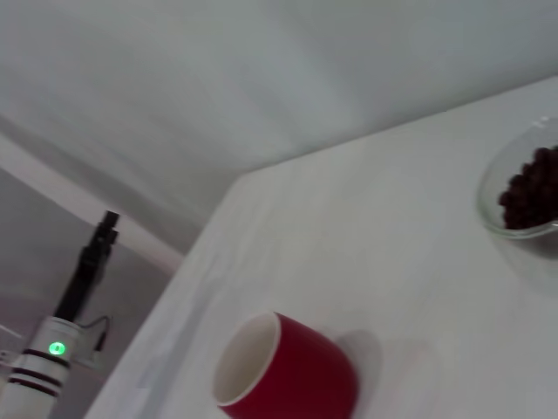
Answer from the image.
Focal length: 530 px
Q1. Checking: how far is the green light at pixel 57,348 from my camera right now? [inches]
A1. The green light at pixel 57,348 appears at a camera distance of 24.1 inches.

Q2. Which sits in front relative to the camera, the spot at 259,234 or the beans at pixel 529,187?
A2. Looking at the spot at 259,234 and the beans at pixel 529,187, the camera sits closer to the beans at pixel 529,187.

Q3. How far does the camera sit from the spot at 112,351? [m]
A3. The spot at 112,351 appears at a camera distance of 1.628 metres.

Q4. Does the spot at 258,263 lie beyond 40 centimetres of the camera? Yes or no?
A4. Yes

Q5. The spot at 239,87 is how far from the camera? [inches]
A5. Along the camera's viewing axis, the spot at 239,87 is 28.2 inches out.

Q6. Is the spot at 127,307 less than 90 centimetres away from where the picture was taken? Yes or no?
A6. No

